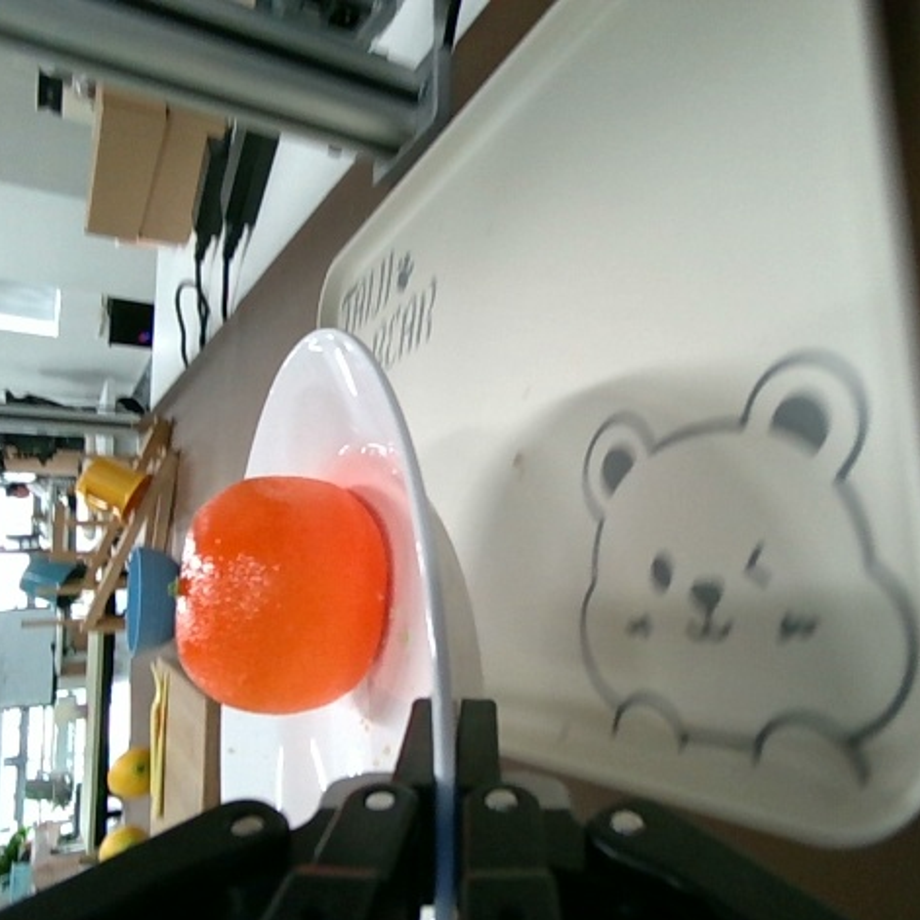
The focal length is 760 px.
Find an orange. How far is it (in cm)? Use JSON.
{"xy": [282, 604], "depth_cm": 19.6}
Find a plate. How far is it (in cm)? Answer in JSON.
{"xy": [331, 424], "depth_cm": 23.5}
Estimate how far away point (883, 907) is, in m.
0.158
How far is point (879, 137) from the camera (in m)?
0.169
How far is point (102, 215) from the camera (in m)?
1.003
